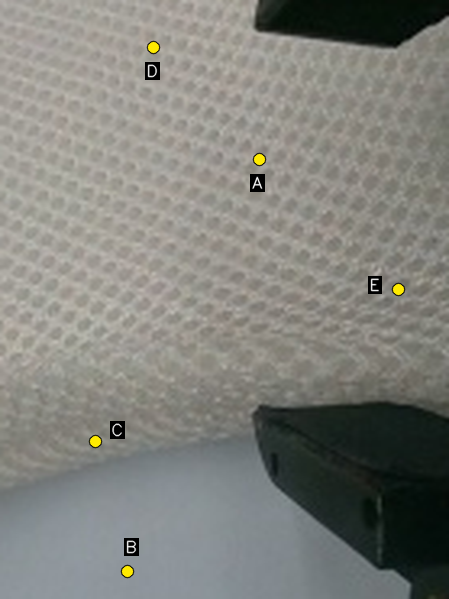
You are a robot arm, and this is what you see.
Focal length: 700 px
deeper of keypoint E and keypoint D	keypoint D
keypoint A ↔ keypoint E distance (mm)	39
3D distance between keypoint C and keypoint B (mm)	29
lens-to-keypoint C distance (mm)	138
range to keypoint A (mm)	128
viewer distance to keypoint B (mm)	145
